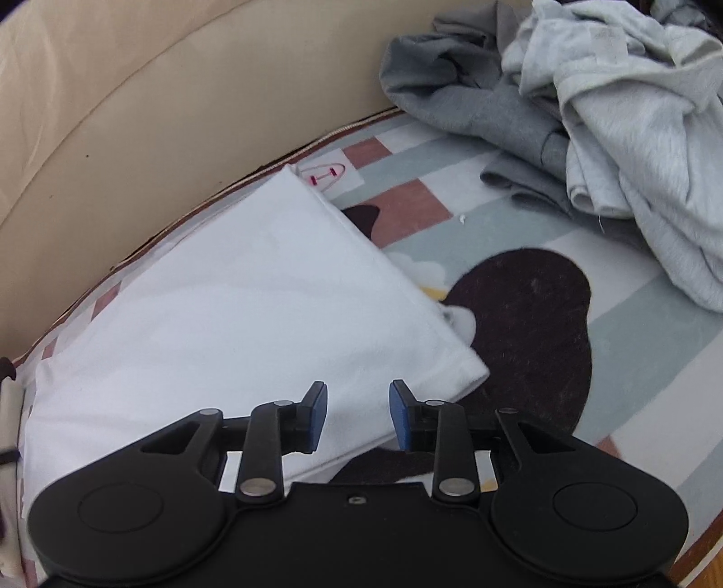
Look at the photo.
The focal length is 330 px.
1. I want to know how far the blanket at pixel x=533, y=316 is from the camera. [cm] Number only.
17.7
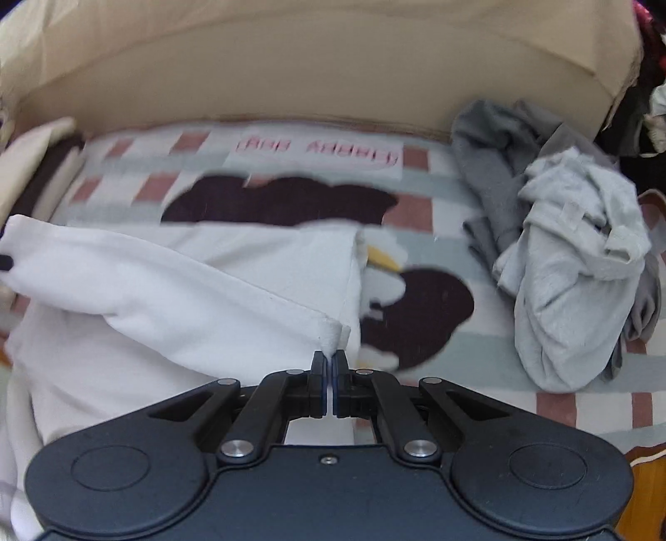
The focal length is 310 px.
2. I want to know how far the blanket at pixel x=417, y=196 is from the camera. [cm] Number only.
41.3
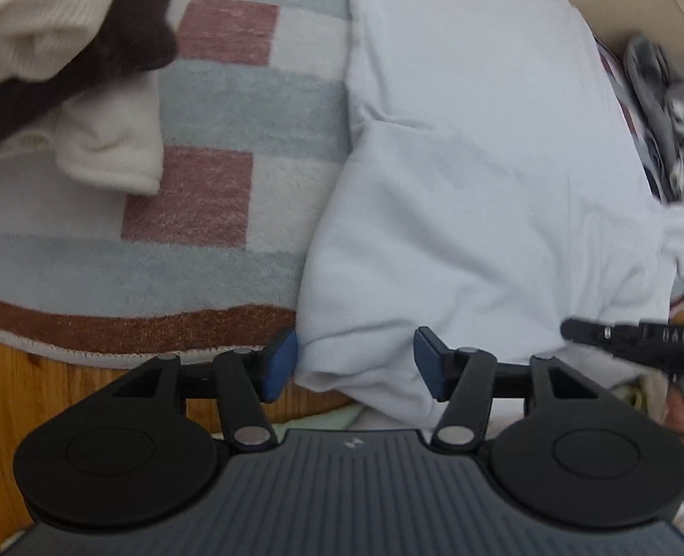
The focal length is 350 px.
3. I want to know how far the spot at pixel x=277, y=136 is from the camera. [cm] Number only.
19.2
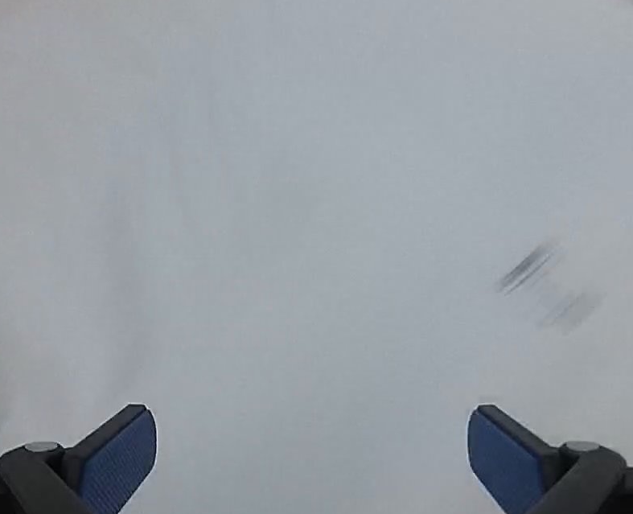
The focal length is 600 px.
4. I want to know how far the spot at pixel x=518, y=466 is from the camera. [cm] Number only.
11.3
